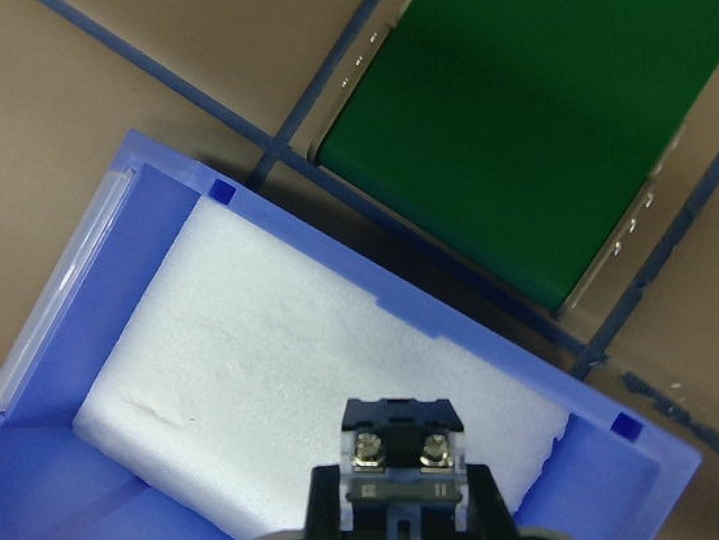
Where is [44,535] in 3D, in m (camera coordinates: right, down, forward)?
(-0.151, 0.127, 0.284)

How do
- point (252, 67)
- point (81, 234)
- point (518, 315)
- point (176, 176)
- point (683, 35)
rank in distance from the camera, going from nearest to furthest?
point (176, 176), point (683, 35), point (81, 234), point (518, 315), point (252, 67)

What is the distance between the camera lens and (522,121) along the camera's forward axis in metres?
0.311

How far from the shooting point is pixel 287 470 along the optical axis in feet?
1.165

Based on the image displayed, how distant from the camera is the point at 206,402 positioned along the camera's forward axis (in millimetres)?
365

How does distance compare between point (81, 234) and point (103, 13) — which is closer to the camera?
point (81, 234)

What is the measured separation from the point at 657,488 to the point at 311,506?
0.531ft

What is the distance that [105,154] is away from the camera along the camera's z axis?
414 millimetres

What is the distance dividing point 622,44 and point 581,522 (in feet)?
0.759

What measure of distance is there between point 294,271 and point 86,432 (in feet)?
0.551

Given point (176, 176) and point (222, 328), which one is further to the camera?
point (222, 328)

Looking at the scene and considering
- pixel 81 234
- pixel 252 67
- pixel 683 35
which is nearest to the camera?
pixel 683 35

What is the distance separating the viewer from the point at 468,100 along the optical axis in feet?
1.035

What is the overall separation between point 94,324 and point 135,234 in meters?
0.060

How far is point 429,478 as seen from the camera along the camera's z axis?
137mm

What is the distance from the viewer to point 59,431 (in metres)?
0.369

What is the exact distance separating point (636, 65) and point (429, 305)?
0.559ft

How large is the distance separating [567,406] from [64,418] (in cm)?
30.2

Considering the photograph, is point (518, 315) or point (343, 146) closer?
point (343, 146)

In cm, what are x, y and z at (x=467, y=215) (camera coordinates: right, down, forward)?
(5.6, -2.8, 31.3)

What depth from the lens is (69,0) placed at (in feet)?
1.392

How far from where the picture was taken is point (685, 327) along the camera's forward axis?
36.6 centimetres

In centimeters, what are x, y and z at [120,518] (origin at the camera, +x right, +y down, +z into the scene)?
(-13.1, 13.7, 32.6)
